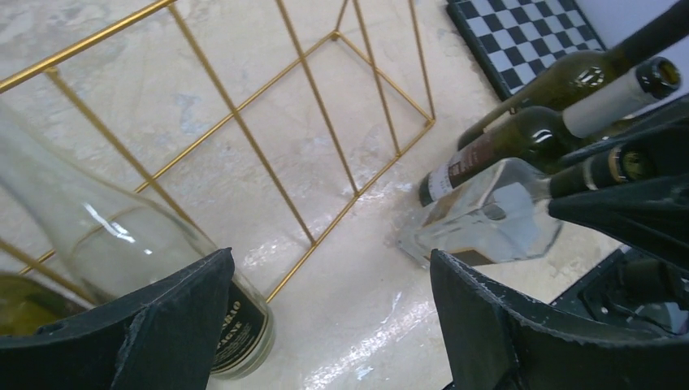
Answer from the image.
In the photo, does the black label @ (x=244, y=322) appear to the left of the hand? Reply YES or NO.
YES

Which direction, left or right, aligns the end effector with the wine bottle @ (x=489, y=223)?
right

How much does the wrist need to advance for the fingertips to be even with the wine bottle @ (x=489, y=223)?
around 8.3cm

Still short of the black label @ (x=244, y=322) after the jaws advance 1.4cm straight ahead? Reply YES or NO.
YES

